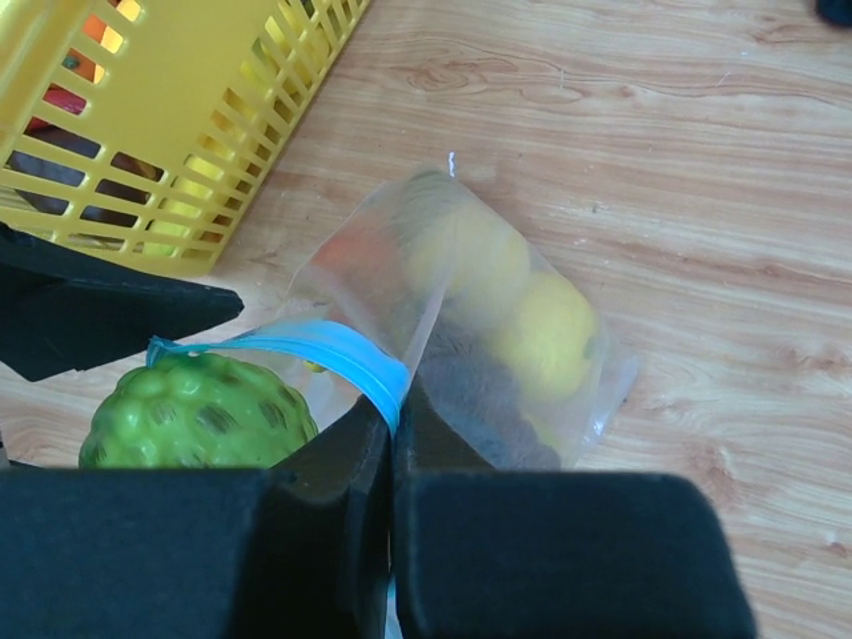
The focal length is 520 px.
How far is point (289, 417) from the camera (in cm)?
17.2
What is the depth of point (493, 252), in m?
0.366
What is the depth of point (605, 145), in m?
0.373
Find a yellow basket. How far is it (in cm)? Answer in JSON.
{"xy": [143, 180], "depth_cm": 27.7}
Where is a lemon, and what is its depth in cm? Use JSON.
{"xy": [546, 340], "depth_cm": 34.9}
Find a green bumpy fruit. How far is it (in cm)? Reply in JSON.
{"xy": [203, 412], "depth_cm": 15.7}
